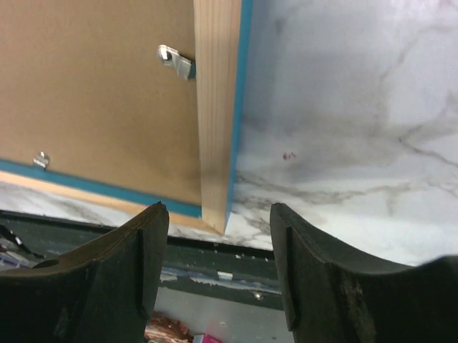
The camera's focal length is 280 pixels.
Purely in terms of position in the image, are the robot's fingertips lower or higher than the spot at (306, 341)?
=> higher
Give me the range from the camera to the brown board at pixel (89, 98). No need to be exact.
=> approx. 14 cm
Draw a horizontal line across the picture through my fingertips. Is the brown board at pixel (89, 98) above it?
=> yes
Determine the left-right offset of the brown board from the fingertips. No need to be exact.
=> left 6 cm
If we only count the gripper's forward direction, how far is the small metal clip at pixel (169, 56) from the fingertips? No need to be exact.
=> approx. 2 cm
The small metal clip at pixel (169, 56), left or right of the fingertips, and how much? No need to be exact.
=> left 2 cm
